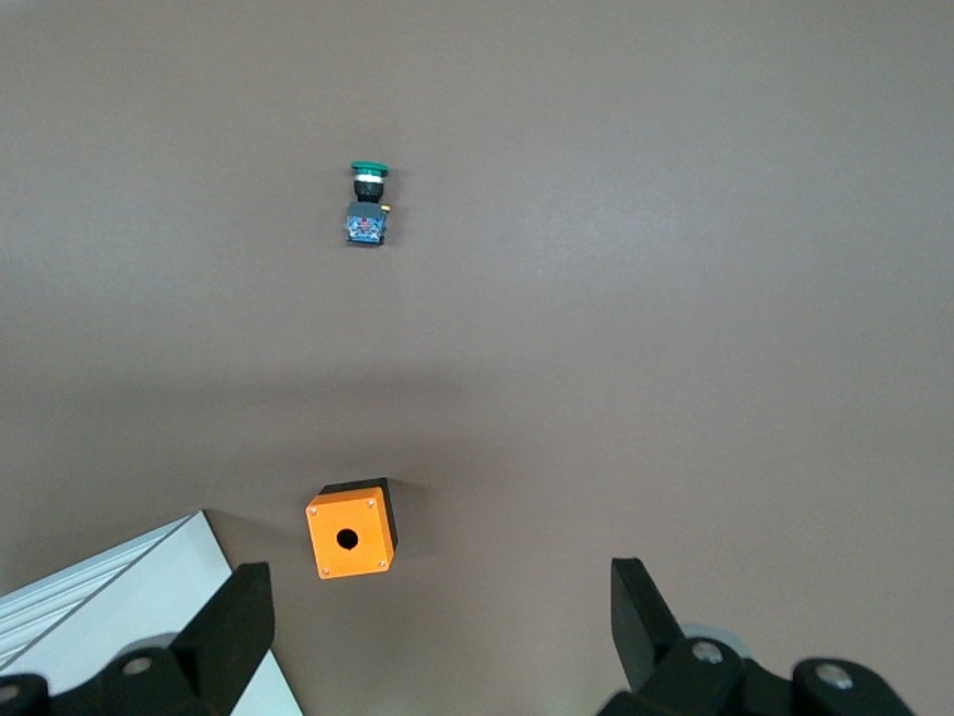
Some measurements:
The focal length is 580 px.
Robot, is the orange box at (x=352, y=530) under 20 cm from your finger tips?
No
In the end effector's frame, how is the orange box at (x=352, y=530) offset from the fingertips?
Left by 11.5 cm; down by 16.0 cm; forward by 40.4 cm
